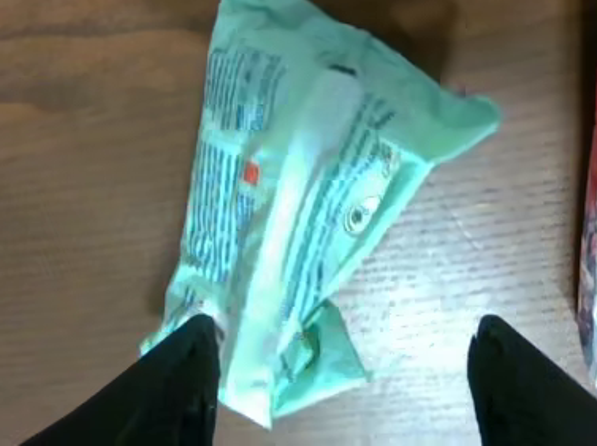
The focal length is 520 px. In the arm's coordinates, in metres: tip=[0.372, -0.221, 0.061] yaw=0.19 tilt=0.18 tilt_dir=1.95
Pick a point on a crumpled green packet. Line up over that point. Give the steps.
Crumpled green packet: pixel (308, 193)
Spot straight below the gripper: (344, 260)
Offset right in the picture ~ -0.009 m
Offset up in the picture ~ 0.019 m
Picture right, in the arm's axes = (cos(yaw), sin(yaw)) = (cos(0.19), sin(0.19)) = (0.982, 0.189)
Picture up, in the arm's axes = (-sin(yaw), cos(yaw)) = (-0.189, 0.982)
Move = offset right * picture right + offset up * picture up = -0.009 * (0.982, 0.189) + 0.019 * (-0.189, 0.982) = (-0.012, 0.017) m
New position = tip + move = (0.372, -0.221) + (-0.012, 0.017) = (0.360, -0.204) m
Length of the move = sqrt((-0.012)**2 + 0.017**2) = 0.021 m
Already lined up (within 0.02 m)? 0.021 >= 0.02, so no
